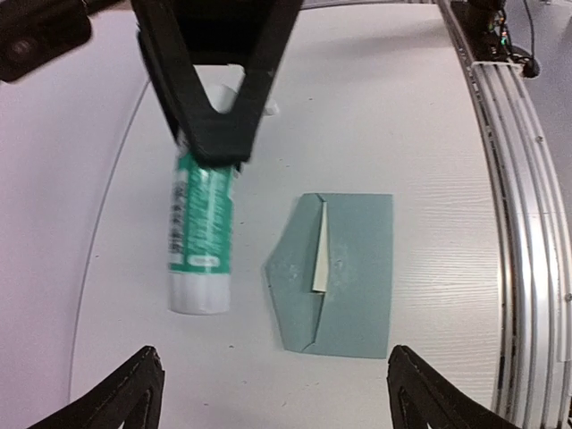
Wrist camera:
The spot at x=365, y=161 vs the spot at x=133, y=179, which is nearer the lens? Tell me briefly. The spot at x=365, y=161 is closer to the camera.
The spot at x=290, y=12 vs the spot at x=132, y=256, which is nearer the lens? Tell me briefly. The spot at x=290, y=12 is closer to the camera.
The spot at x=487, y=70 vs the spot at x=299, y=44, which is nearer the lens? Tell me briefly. The spot at x=487, y=70 is closer to the camera.
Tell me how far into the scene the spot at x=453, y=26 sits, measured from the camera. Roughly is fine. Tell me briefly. I'd estimate 48 cm.
